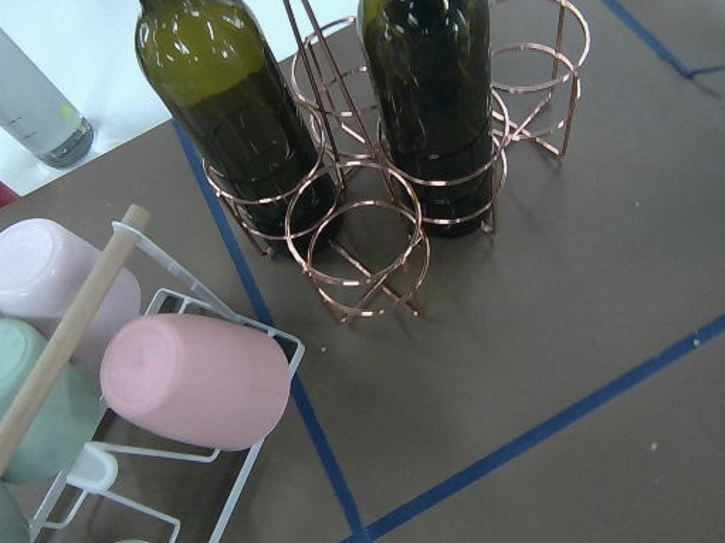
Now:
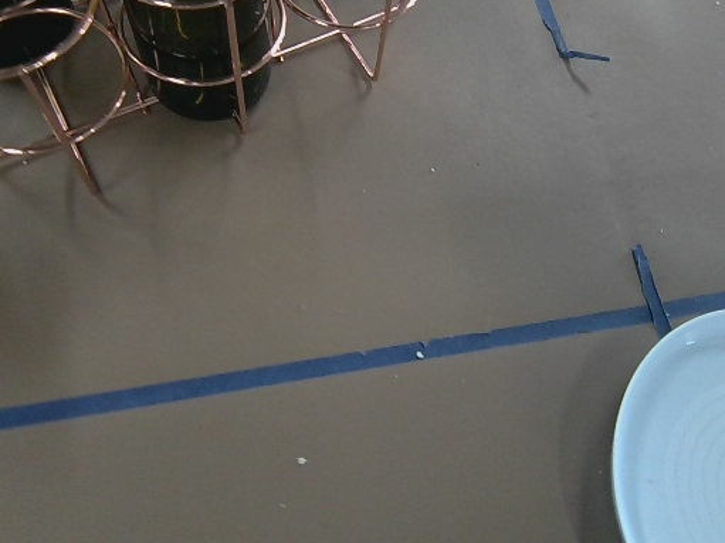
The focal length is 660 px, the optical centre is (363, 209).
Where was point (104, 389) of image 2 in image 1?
[498, 445]
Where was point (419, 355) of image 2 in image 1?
[696, 342]
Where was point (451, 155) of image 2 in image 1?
[644, 187]
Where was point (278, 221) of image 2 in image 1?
[549, 286]
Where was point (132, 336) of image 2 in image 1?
[496, 403]
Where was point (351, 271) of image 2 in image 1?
[618, 301]
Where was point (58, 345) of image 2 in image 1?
[452, 427]
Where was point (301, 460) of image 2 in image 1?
[653, 446]
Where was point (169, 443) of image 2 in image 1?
[560, 464]
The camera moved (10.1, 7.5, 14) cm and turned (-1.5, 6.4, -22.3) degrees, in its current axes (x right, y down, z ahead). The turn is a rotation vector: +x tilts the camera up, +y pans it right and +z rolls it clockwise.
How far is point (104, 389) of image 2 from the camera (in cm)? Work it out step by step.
Match in image 1: (498, 445)
Lens distortion: small
Corrected for the turn = (498, 445) rotated by (1.5, -6.4, 22.3) degrees = (330, 443)
Parallax in x = 330 - 104 = 226 px
Pixels from centre = 330 - 363 = -33 px
Depth = (focal length * move right - pixels from centre * move ahead) / parallax = (660 * 10.1 - (-33) * 14) / 226 = (6666 - (-462)) / 226 = 7128 / 226 = 31.5 cm
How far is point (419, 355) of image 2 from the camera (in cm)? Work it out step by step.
Match in image 1: (696, 342)
Lens distortion: small
Corrected for the turn = (696, 342) rotated by (1.5, -6.4, 22.3) degrees = (541, 416)
Parallax in x = 541 - 419 = 122 px
Pixels from centre = 541 - 363 = 178 px
Depth = (focal length * move right - pixels from centre * move ahead) / parallax = (660 * 10.1 - 178 * 14) / 122 = (6666 - 2492) / 122 = 4174 / 122 = 34.2 cm
